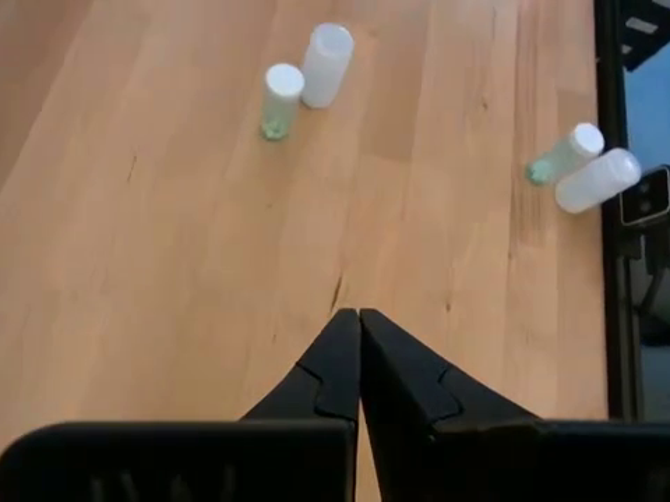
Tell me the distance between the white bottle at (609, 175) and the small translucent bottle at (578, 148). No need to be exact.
The distance from the white bottle at (609, 175) to the small translucent bottle at (578, 148) is 3 centimetres.

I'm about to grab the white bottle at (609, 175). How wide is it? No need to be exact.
The real-world width of the white bottle at (609, 175) is close to 3 centimetres.

